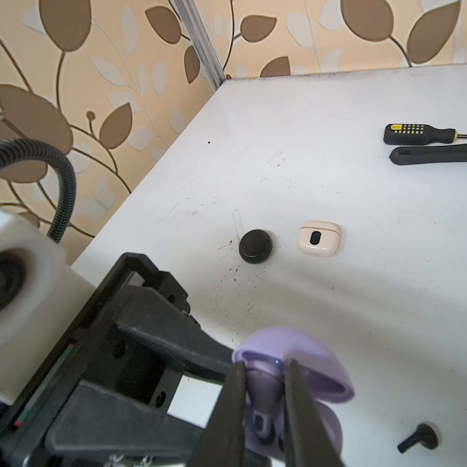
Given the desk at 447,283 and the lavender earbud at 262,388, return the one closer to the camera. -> the lavender earbud
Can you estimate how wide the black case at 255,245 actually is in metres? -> 0.050 m
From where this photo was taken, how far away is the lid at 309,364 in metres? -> 0.096 m
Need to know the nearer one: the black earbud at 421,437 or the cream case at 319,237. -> the black earbud
